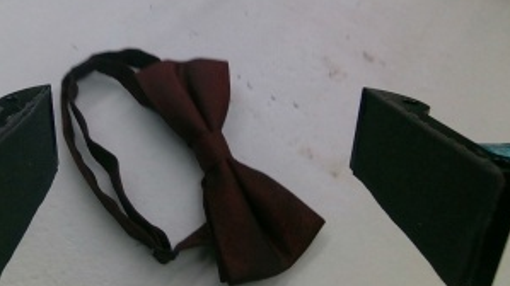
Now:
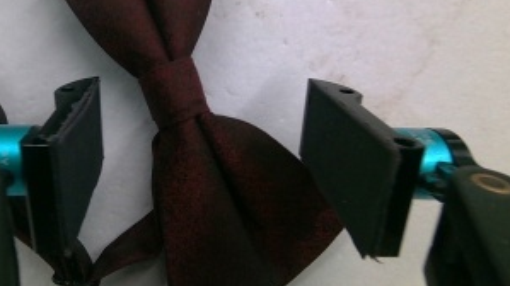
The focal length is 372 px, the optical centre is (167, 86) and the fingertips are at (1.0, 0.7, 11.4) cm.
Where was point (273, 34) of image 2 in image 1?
[265, 126]
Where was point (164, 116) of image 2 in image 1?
[208, 162]
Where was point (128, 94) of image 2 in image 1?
[184, 158]
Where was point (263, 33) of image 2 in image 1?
[259, 125]
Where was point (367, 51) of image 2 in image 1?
[322, 135]
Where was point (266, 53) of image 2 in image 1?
[262, 136]
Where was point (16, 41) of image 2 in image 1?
[118, 131]
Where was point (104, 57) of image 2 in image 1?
[172, 136]
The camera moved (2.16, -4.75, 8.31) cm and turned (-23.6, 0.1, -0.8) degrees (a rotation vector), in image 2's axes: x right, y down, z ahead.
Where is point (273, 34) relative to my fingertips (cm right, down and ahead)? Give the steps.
Match in image 1: (265, 126)
Lens distortion: small
Without the rotation = (265, 126) rotated by (23.6, -0.1, 0.8) degrees = (269, -30)
Parallax in y = -30 - 34 = -64 px
Pixels from centre = -30 - 86 = -116 px
Depth = (focal length * move down - pixels from centre * move ahead) / parallax = (372 * (-4.75) - (-116) * 8.31) / (-64) = (-1767 - (-963.96)) / (-64) = -803.04 / (-64) = 12.5 cm
Right of the camera = (x - centre x) * depth / focal length = (273 - 167) * 12.5 / 372 = 3.6 cm
Down from the camera = (y - centre y) * depth / focal length = (34 - 86) * 12.5 / 372 = -1.7 cm
Offset = (right, down, depth) - fingertips = (3.6, -1.7, 12.5) - (1.0, 0.7, 11.4) = (2.6, -2.4, 1.1) cm
Between the fingers? no
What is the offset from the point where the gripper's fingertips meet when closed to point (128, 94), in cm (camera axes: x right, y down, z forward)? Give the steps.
Match in image 1: (184, 158)
Lens distortion: small
Without the rotation = (184, 158) rotated by (23.6, -0.1, 0.8) degrees = (184, 3)
Parallax in y = 3 - 94 = -91 px
Pixels from centre = 3 - 86 = -83 px
Depth = (focal length * move down - pixels from centre * move ahead) / parallax = (372 * (-4.75) - (-83) * 8.31) / (-91) = (-1767 - (-689.73)) / (-91) = -1077.27 / (-91) = 11.8 cm
Right of the camera = (x - centre x) * depth / focal length = (128 - 167) * 11.8 / 372 = -1.2 cm
Down from the camera = (y - centre y) * depth / focal length = (94 - 86) * 11.8 / 372 = 0.3 cm
Offset = (right, down, depth) - fingertips = (-1.2, 0.3, 11.8) - (1.0, 0.7, 11.4) = (-2.2, -0.4, 0.4) cm
Between the fingers? maybe
